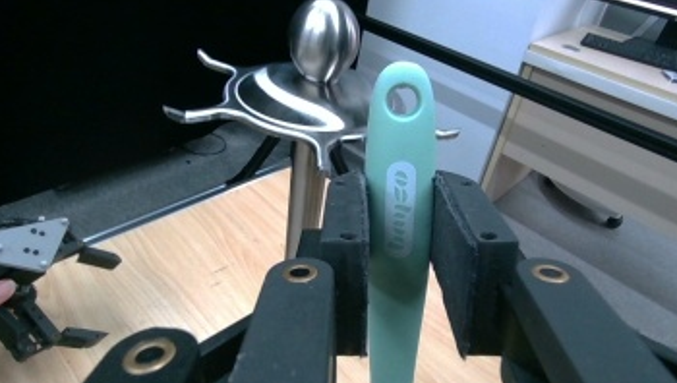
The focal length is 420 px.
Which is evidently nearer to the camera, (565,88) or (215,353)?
(215,353)

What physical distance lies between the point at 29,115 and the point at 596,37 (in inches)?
74.75

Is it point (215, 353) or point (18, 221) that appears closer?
point (215, 353)

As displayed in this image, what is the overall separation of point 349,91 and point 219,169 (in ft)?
5.701

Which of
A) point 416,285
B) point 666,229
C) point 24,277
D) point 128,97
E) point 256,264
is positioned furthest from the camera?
point 128,97

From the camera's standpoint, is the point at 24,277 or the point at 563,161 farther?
the point at 563,161

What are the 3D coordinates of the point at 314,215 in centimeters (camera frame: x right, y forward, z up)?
(-1.3, 23.7, -1.3)

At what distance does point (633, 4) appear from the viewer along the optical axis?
55.14 inches

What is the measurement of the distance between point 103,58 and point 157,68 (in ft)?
0.621

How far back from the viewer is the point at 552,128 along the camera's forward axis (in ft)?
4.537

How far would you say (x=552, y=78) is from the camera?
130.0cm

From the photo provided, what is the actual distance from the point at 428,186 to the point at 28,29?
5.060ft

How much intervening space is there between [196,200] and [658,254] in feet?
6.243

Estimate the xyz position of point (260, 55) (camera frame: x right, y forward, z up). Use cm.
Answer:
(-34.9, 189.4, 61.3)

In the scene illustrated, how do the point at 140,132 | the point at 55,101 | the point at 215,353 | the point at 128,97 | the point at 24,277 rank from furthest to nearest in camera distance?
the point at 140,132 > the point at 128,97 > the point at 55,101 > the point at 24,277 > the point at 215,353

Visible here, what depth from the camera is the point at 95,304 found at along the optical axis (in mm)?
548

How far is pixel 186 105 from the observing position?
69.50 inches

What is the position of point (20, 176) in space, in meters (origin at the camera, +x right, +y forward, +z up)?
(-1.061, 1.459, 0.049)

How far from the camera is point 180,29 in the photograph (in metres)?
1.563

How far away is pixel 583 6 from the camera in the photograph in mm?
1488

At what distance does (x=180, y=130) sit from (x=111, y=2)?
581 mm

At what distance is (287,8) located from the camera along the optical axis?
1834 millimetres

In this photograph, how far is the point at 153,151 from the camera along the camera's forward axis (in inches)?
70.32
